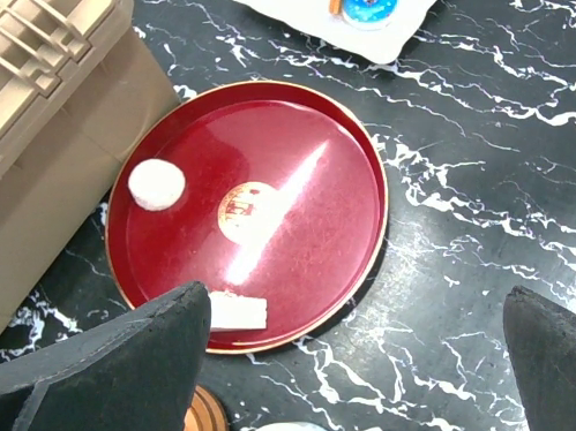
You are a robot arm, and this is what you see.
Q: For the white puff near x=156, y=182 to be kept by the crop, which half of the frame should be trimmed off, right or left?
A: right
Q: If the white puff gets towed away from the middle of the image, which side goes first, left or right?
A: left
